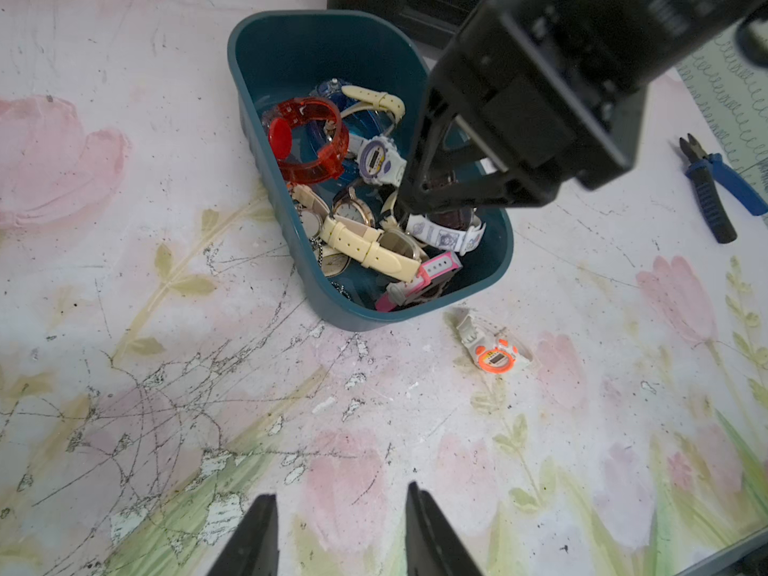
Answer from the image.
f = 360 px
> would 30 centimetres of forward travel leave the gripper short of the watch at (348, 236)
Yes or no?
No
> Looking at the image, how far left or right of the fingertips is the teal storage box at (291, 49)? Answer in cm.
left 4.2
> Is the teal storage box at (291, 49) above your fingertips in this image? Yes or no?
Yes
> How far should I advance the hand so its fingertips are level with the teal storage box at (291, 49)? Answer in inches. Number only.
11.5
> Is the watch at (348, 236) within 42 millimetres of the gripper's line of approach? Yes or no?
Yes
